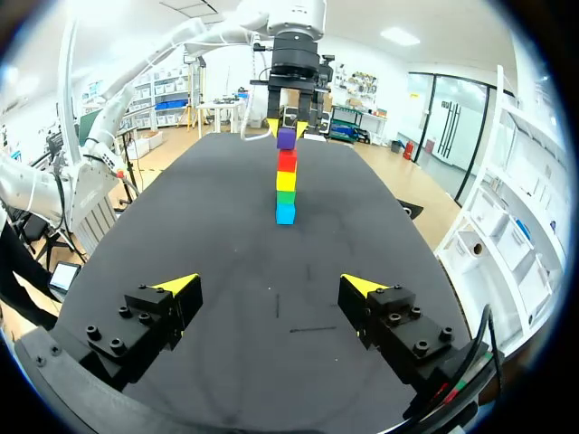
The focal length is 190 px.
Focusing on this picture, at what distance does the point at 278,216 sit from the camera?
34.3 centimetres

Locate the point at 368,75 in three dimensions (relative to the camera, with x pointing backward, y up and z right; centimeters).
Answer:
(-313.8, 304.9, 204.6)

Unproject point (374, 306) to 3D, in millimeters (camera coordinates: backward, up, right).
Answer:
(-65, -40, 40)

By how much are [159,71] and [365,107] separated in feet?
16.975

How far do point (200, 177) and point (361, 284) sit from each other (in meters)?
0.462

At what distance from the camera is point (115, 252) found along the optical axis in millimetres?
241

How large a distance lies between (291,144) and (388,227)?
263 millimetres

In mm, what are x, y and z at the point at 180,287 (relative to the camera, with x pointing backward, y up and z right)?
(-81, -38, -48)

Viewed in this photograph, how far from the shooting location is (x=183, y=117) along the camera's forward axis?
4.051 metres

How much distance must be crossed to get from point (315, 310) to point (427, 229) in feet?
6.801

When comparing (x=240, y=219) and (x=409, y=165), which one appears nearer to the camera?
(x=240, y=219)

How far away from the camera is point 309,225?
34.8cm

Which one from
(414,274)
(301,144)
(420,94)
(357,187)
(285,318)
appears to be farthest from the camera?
(420,94)

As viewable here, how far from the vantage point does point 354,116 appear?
11.931 feet

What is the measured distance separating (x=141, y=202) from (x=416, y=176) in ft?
12.072

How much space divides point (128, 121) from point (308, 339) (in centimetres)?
526.7

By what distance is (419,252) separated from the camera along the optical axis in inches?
11.79

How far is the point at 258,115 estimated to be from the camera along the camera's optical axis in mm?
3933

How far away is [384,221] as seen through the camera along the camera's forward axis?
37.2 cm

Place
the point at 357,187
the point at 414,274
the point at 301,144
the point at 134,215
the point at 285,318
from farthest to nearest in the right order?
the point at 301,144 → the point at 357,187 → the point at 134,215 → the point at 414,274 → the point at 285,318

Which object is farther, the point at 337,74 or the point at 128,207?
the point at 337,74

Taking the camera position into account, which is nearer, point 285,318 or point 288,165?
point 285,318

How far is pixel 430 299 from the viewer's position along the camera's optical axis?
0.213m
